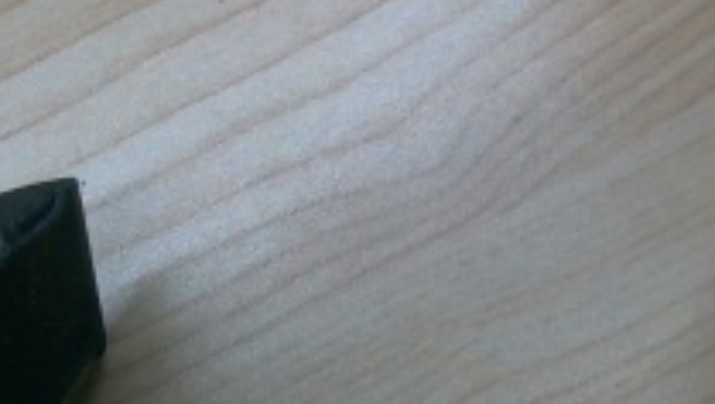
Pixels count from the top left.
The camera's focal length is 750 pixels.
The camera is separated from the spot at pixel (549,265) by 96 mm.
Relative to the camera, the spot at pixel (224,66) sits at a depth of 112 mm.
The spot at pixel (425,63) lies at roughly 110 mm from the camera.
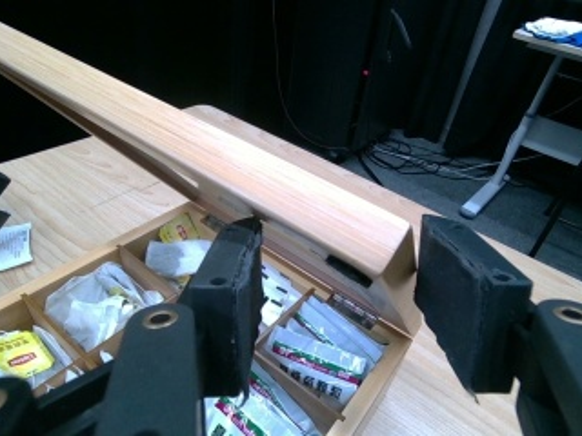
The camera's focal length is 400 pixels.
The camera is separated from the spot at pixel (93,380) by 63 mm.
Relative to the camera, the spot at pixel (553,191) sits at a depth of 1961 mm.
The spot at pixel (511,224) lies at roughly 1738 mm from the camera.
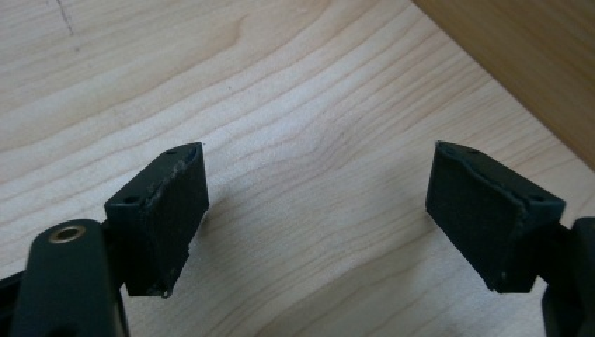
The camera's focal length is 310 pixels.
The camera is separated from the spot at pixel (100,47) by 131 mm.
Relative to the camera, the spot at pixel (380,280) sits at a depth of 95 mm.
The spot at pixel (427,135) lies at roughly 115 mm from the camera.
